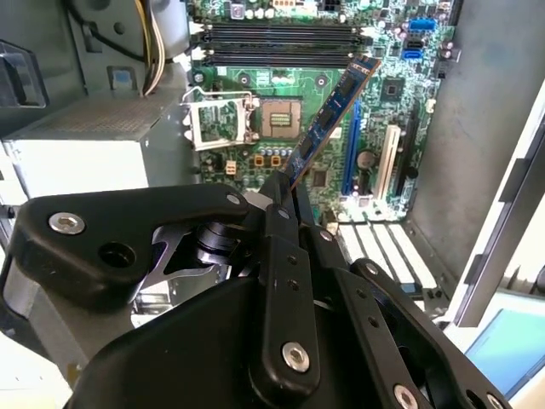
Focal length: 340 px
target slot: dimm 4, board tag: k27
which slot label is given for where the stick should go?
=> dimm 4
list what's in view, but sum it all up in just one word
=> hardware
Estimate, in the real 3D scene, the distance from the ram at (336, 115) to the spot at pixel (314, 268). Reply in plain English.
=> Measured point to point, the ram at (336, 115) and the spot at pixel (314, 268) are 0.070 metres apart.
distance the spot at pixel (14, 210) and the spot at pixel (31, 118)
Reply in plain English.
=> A string stretched from the spot at pixel (14, 210) to the spot at pixel (31, 118) would measure 0.065 metres.
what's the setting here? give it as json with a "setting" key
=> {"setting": "inside an open metal computer case"}
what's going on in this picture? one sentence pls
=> a black gripper is holding a memory stick over a green motherboard inside an open computer case.
